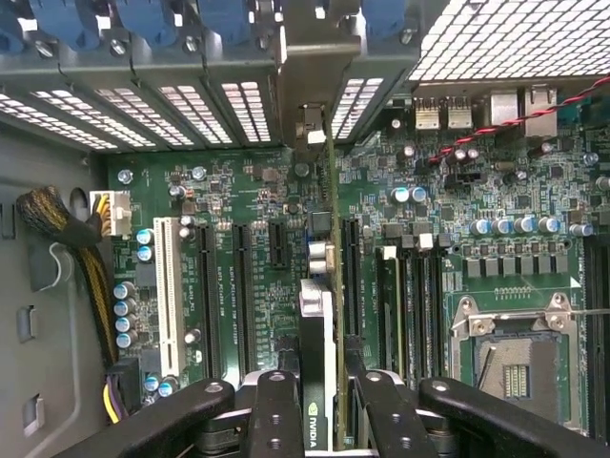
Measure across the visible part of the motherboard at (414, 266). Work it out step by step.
Physical size ≈ 27.9 cm
Endpoints: (112, 246), (586, 278)
Size in the image = sqrt((586 - 112)^2 + (278 - 246)^2) = 475 px
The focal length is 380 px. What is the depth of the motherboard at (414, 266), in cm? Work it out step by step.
Distance = focal length * physical size / size in the image = 380 * 27.9 / 475 = 22.3 cm
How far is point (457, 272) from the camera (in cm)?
21.9
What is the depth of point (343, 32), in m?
0.105
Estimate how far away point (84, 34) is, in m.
0.098
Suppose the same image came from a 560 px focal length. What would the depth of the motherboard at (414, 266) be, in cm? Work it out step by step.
Distance = focal length * physical size / size in the image = 560 * 27.9 / 475 = 32.9 cm
